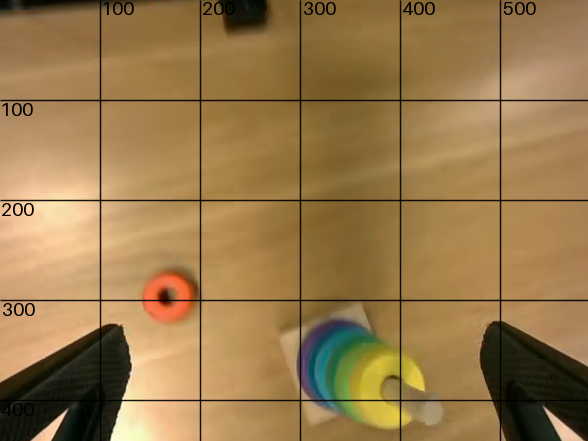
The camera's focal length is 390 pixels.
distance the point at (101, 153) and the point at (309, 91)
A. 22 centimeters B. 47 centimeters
A
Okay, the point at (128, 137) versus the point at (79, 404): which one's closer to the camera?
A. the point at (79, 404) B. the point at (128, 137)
A
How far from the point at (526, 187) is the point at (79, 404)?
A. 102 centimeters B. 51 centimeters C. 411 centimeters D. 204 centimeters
B
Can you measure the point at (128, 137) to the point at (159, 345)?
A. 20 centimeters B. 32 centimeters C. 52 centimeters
A
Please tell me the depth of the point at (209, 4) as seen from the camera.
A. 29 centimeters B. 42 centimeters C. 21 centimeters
B
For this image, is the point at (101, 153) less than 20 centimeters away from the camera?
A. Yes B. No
B
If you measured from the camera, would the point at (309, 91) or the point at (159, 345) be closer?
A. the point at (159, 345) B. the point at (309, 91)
A
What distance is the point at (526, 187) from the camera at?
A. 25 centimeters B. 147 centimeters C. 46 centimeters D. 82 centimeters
C
